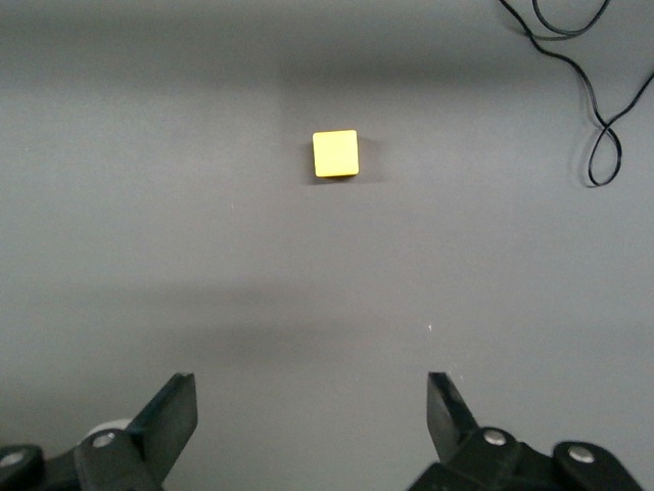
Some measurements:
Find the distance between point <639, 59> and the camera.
471 mm.
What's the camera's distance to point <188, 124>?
Somewhere near 505 mm.
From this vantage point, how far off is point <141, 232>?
I'd estimate 529 mm.
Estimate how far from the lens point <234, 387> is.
Maybe 556 mm.
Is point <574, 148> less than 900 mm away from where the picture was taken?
Yes.
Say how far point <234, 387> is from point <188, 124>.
The distance is about 361 mm.
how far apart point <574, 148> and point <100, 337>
My estimate is 679 mm.
